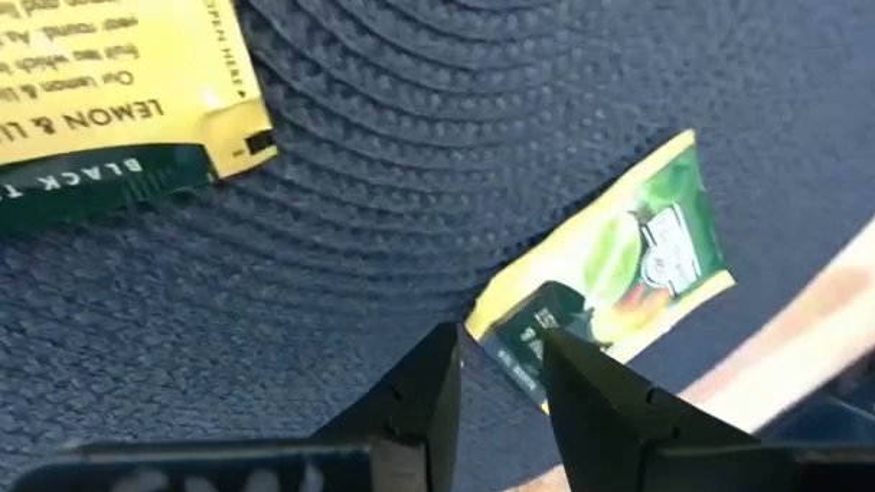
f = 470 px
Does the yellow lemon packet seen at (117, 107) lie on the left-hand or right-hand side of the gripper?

left

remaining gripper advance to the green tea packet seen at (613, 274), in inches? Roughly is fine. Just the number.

1

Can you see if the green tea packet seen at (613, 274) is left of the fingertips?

No.

